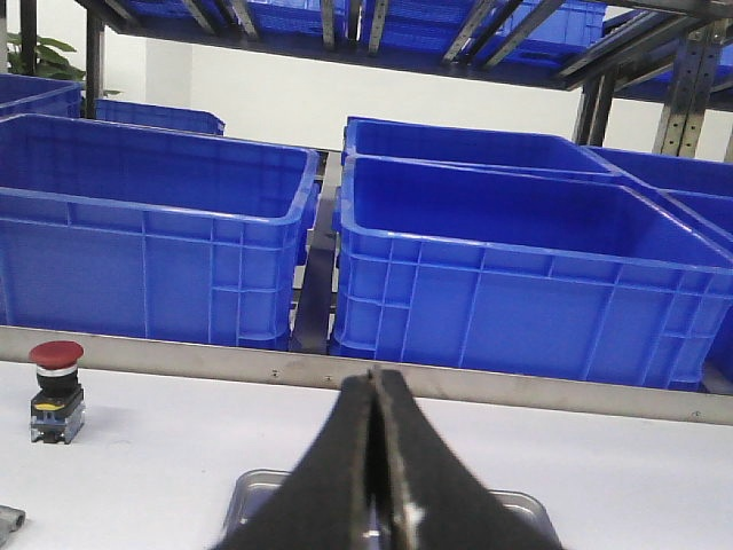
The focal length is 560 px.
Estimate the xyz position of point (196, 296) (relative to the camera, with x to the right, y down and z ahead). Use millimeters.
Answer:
(-169, 35, 573)

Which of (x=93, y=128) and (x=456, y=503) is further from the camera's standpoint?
(x=93, y=128)

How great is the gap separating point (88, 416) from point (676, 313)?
22.45 inches

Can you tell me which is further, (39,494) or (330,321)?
(330,321)

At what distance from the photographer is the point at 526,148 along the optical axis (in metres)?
1.119

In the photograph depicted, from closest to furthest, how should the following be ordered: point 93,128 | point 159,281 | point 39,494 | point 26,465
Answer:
point 39,494
point 26,465
point 159,281
point 93,128

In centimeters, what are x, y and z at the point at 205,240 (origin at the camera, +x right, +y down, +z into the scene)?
(-15.2, -2.1, 54.5)

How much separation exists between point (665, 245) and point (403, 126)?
0.556 meters

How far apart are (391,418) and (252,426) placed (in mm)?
452

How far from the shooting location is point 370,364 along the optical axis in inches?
23.42

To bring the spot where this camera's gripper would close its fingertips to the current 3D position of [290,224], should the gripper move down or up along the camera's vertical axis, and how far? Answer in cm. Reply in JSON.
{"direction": "up", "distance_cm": 6.8}

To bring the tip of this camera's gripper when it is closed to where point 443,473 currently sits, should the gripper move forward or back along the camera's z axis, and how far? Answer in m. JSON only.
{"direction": "back", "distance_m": 0.040}

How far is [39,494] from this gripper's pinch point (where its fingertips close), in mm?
392

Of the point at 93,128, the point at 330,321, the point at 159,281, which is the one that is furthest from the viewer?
the point at 93,128

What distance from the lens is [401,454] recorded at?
8.2 cm

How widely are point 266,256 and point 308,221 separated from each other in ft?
0.338

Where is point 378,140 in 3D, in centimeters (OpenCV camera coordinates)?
(3.0, -23.9, 110.9)

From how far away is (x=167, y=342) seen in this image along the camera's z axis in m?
0.585

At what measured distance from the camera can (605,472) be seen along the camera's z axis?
510mm

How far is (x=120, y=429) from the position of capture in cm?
48.9

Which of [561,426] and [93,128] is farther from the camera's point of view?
[93,128]

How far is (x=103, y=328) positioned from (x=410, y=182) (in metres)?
0.456

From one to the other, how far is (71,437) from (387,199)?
0.522 m

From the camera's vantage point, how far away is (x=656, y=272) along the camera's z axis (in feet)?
1.831

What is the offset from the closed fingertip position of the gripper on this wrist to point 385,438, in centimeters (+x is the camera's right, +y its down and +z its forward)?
(0.0, -0.5, -2.9)

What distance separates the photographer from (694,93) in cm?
114.8

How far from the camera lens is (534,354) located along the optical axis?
1.970 ft
